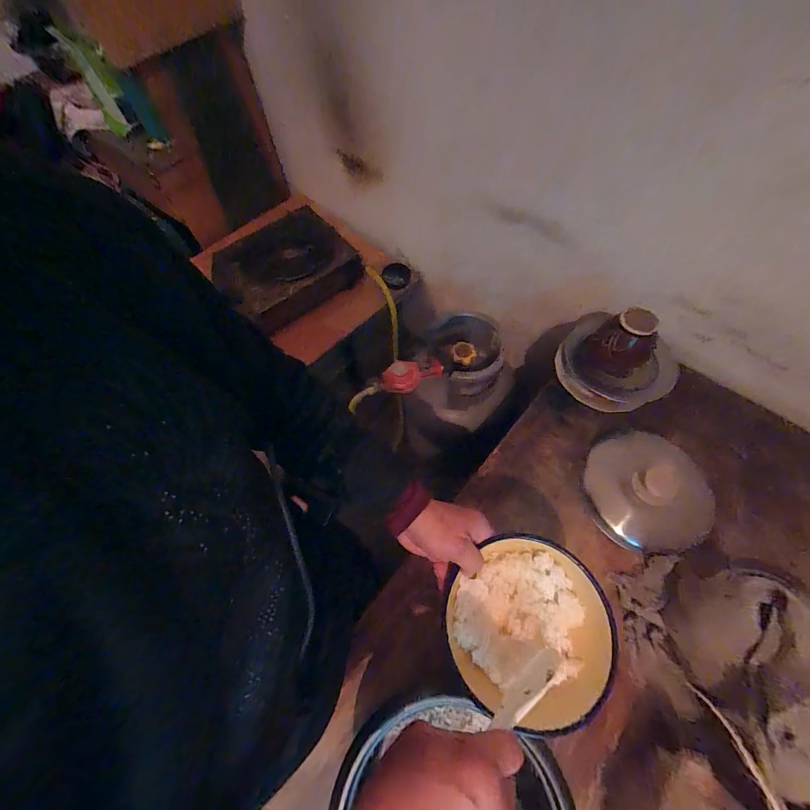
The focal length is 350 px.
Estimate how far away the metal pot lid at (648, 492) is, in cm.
57.9
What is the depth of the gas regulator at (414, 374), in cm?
88.1
